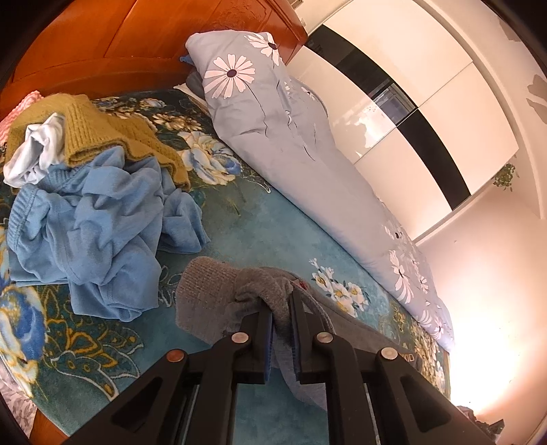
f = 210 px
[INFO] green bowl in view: no
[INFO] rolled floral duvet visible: yes
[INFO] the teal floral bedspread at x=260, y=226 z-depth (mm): 456
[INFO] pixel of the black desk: can't see any black desk
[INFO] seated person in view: no
